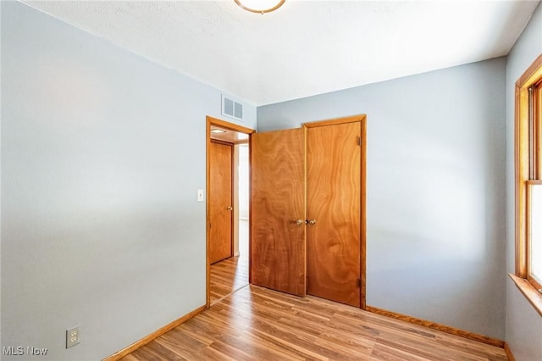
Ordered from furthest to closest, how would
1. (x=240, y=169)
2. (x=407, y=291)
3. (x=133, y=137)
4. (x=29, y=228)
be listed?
(x=240, y=169), (x=407, y=291), (x=133, y=137), (x=29, y=228)

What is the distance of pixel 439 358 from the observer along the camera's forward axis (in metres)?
1.78

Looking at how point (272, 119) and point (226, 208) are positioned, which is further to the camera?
point (226, 208)

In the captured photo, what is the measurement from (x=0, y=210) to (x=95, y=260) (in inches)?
23.3

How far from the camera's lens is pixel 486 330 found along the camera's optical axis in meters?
1.94

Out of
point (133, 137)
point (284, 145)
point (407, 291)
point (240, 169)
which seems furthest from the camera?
point (240, 169)

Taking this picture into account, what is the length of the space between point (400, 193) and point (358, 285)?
105cm

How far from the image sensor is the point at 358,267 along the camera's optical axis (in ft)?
8.20

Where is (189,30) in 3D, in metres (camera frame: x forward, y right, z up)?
(1.60, -0.55, 1.01)

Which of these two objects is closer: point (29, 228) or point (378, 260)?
point (29, 228)

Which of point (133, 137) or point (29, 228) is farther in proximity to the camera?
point (133, 137)

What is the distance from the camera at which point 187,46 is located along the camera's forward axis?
180cm

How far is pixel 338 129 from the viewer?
2609 mm

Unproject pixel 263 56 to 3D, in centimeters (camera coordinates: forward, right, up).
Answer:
(193, -6, 101)

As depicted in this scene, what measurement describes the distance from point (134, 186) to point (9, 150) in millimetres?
701

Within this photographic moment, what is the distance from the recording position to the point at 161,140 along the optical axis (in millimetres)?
2070

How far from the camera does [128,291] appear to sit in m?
1.84

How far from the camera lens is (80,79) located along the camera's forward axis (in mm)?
1586

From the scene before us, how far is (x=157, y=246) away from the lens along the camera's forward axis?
2.04m

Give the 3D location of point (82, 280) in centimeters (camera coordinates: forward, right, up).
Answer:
(159, -126, -67)

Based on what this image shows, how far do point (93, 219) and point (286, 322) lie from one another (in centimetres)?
183

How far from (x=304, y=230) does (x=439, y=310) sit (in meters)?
1.40

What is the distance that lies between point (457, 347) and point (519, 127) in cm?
172
